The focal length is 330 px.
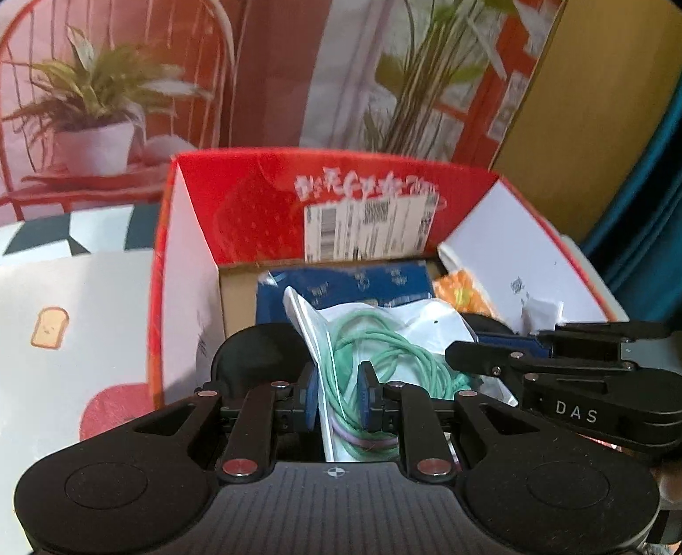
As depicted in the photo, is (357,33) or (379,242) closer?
(379,242)

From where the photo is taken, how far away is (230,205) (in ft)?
0.785

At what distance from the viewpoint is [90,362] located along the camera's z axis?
0.671ft

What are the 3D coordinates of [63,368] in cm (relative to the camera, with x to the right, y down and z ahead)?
(-22.8, 7.1, 19.2)

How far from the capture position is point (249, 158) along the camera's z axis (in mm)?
216

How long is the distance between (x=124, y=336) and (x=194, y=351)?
13.1 cm

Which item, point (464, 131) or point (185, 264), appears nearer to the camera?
point (185, 264)

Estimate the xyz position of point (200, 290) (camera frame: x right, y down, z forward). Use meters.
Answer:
(-0.091, 0.008, 0.202)

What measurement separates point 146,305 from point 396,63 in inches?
17.84

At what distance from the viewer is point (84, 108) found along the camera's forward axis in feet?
1.015

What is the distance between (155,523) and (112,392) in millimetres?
217

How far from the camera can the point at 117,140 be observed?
36.9 centimetres

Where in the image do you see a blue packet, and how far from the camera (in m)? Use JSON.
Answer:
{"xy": [342, 281], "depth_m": 0.231}

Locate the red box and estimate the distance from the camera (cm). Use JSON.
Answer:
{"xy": [189, 276], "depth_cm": 18.1}

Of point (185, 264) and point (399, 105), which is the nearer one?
point (185, 264)

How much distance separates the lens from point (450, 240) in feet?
1.108

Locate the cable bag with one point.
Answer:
(387, 333)

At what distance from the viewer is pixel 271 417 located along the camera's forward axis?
0.257 feet

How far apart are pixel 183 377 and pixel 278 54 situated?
1.368ft

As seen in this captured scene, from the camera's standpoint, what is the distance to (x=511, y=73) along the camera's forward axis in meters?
0.442
